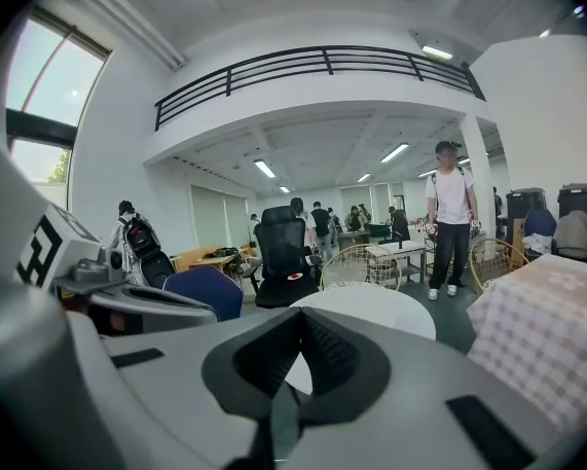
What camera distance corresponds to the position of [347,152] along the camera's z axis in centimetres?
363.9

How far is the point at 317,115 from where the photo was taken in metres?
2.103

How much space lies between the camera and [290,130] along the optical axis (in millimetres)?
2472

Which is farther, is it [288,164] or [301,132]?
[288,164]

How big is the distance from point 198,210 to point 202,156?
1283 mm

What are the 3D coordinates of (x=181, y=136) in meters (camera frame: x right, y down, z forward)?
(-1.618, -1.392, 1.744)

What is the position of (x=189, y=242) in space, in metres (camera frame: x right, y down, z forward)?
(-2.281, 0.159, 3.098)

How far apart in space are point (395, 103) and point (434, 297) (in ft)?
8.041

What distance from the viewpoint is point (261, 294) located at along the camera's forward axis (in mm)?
1200

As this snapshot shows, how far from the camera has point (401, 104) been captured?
138.2 cm

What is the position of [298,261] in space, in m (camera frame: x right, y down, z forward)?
(0.049, 0.262, 1.501)

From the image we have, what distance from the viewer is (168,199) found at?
252.9 centimetres

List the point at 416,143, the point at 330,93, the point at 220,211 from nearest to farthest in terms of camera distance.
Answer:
the point at 330,93
the point at 416,143
the point at 220,211

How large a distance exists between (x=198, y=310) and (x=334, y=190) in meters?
5.641

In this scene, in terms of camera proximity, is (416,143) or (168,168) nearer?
(168,168)

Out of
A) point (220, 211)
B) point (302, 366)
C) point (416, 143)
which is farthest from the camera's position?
point (220, 211)

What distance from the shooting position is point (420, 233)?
386.1 centimetres

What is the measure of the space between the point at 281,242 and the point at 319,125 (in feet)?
7.445

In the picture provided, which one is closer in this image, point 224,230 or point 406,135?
point 406,135

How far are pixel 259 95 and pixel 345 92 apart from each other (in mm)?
1070

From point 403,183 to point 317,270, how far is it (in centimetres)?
543.2

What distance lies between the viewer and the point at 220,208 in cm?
458.3

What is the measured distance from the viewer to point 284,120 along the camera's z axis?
85.50 inches
